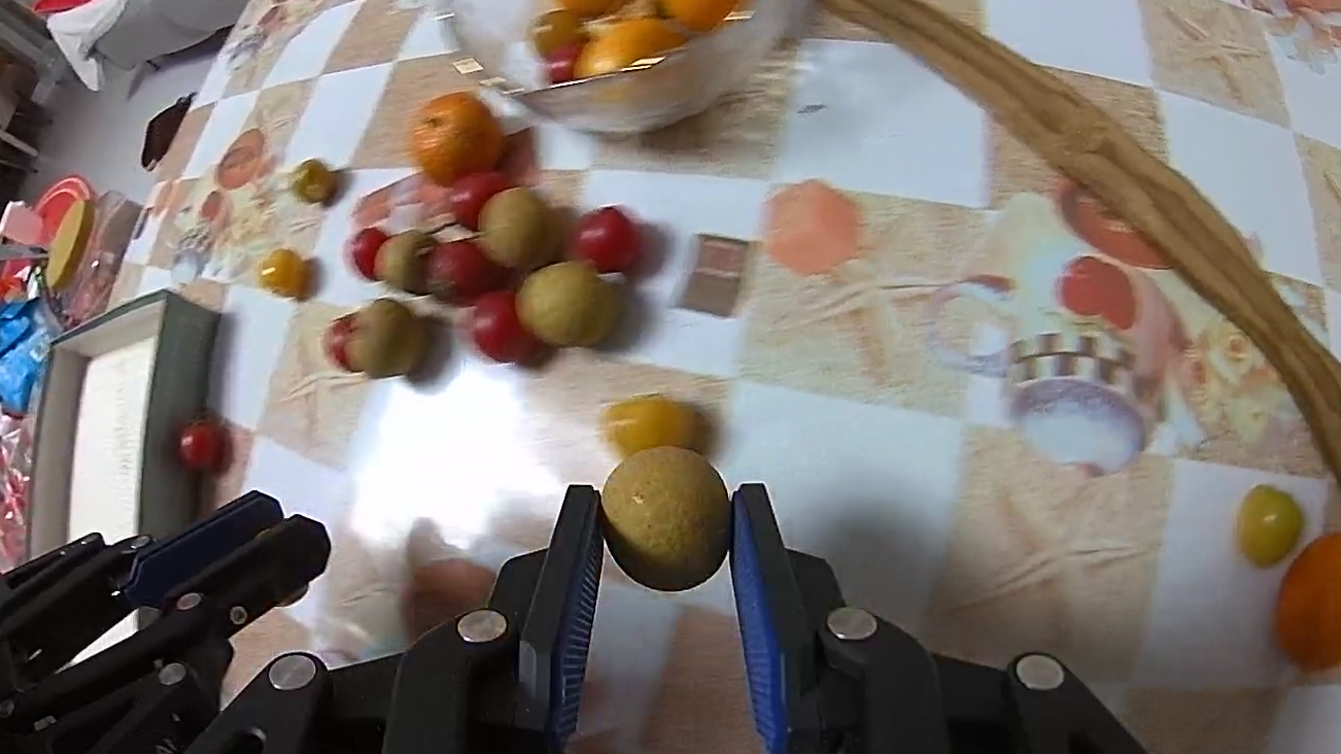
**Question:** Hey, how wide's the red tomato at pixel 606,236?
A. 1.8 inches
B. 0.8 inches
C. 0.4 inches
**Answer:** B

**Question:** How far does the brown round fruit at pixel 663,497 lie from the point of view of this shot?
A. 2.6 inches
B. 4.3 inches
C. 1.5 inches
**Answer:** B

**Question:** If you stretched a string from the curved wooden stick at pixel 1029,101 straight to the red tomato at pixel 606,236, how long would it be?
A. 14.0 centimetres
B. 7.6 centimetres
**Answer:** A

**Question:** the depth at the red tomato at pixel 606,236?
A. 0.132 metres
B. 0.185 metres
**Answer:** B

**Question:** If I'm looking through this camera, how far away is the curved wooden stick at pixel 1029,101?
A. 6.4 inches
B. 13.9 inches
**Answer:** A

